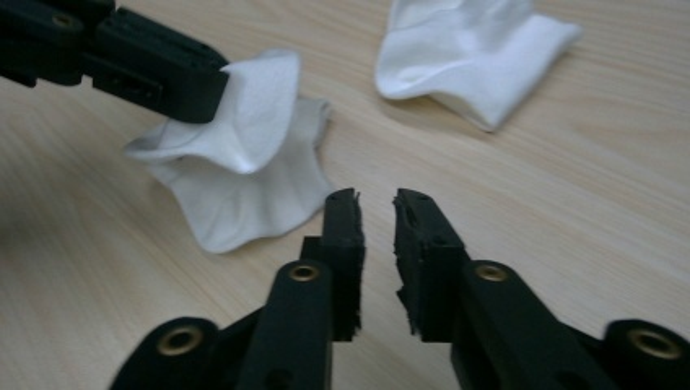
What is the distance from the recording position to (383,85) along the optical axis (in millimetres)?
186

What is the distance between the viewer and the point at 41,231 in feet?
0.58

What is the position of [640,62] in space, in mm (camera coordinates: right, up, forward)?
(155, 69, 184)

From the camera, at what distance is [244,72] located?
0.12m

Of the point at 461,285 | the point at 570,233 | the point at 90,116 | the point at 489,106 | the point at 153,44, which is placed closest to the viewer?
the point at 461,285

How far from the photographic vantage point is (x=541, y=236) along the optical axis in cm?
14.1

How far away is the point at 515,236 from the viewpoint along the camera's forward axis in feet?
0.47

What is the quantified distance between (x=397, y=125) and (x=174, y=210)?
12.0cm

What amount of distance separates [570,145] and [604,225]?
0.04 m

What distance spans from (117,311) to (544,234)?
0.18 m

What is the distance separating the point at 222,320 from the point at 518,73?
17.7cm

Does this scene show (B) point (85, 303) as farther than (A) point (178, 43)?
Yes

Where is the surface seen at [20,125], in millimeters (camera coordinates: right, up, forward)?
(-210, 45, 227)

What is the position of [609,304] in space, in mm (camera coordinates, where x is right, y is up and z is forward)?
(94, -39, 125)

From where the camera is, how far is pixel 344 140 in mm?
183

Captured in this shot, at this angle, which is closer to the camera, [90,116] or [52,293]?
[52,293]

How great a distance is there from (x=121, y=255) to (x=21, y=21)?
101 mm

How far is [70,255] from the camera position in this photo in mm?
167

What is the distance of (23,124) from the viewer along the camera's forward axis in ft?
0.75

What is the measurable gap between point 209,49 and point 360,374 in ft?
0.42

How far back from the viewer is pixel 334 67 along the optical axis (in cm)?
21.6

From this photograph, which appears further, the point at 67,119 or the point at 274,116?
the point at 67,119

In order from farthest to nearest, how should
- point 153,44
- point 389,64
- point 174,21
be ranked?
point 174,21
point 389,64
point 153,44
